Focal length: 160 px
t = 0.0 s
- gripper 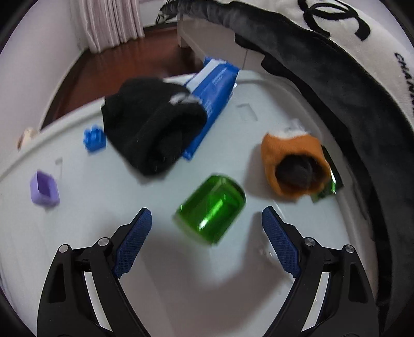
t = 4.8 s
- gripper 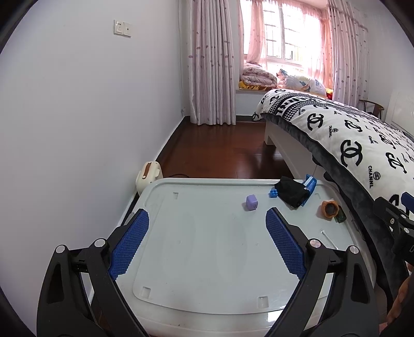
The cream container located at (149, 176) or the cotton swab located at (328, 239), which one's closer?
cotton swab
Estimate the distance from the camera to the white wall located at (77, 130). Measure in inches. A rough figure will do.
16
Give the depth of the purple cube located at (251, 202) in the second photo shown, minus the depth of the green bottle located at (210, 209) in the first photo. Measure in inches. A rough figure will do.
11
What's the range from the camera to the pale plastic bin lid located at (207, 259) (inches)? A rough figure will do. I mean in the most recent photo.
12
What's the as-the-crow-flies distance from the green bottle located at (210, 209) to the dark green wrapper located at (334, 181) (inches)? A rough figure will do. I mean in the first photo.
5
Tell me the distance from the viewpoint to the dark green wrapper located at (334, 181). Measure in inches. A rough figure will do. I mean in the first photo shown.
5
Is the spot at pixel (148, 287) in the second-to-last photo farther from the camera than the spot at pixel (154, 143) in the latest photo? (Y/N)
N
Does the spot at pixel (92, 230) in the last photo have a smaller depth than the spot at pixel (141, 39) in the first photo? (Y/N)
Y
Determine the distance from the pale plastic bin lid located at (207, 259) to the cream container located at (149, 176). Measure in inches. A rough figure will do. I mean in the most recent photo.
22
